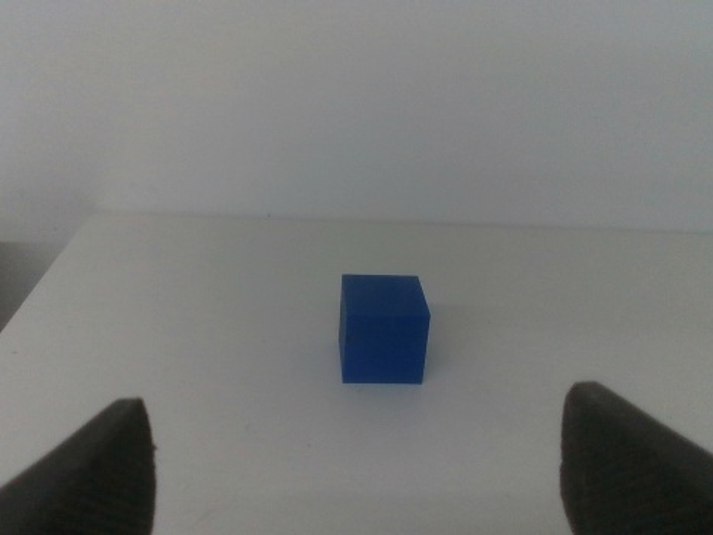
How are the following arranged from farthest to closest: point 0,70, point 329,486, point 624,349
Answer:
point 0,70, point 624,349, point 329,486

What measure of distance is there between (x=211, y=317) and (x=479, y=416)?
0.20 metres

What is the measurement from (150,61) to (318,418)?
13.62 inches

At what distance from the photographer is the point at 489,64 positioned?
573 millimetres

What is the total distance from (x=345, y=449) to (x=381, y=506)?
42 mm

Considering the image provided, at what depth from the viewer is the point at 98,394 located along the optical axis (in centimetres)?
38.9

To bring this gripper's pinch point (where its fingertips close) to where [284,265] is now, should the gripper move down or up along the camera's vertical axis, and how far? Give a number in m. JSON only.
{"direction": "up", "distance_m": 0.033}

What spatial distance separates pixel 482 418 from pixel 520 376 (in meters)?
0.05

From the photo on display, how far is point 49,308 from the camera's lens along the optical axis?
0.47 meters

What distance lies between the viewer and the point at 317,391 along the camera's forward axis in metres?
0.40

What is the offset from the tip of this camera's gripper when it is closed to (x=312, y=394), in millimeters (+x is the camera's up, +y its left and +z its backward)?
(-45, 27, -281)

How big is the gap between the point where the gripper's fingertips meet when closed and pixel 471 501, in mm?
238

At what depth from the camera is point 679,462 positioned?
8.9 centimetres

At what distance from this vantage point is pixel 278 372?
1.371 ft

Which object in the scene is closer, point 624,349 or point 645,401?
point 645,401

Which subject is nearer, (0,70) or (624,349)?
(624,349)

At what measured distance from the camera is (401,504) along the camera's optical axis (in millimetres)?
330

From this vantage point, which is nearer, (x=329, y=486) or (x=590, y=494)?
(x=590, y=494)

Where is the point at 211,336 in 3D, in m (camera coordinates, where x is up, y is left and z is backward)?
(-0.046, 0.097, -0.450)

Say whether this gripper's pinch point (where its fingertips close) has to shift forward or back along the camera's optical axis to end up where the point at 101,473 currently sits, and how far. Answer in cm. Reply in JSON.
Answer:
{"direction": "back", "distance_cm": 2.4}

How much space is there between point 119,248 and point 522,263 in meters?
0.34

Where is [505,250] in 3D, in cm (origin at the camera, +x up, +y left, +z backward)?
(1.5, -13.2, -59.9)

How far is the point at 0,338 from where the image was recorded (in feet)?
1.43

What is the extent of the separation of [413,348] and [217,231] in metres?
0.27

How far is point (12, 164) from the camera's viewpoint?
1.947ft

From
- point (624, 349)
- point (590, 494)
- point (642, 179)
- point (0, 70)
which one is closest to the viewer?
point (590, 494)

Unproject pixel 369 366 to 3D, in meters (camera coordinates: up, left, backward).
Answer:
(-0.060, -0.008, -0.406)
